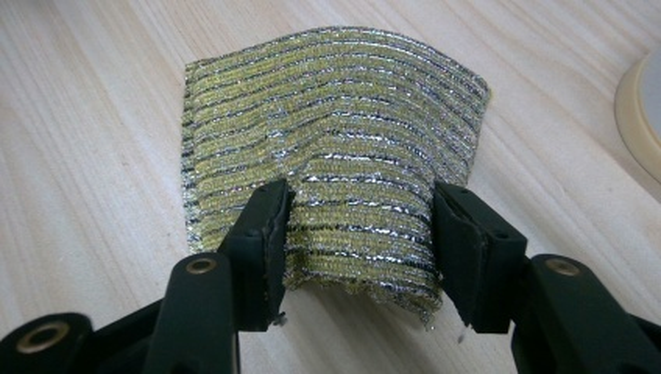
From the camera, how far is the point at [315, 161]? Roughly 9.2 centimetres from the viewpoint.
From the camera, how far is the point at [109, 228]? Roughly 12.6 centimetres from the viewpoint.
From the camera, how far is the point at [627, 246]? Roughly 12.1 centimetres from the viewpoint.
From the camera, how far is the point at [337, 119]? Roughly 9.5 centimetres from the viewpoint.
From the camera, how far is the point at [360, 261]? Roughly 8.3 centimetres from the viewpoint.
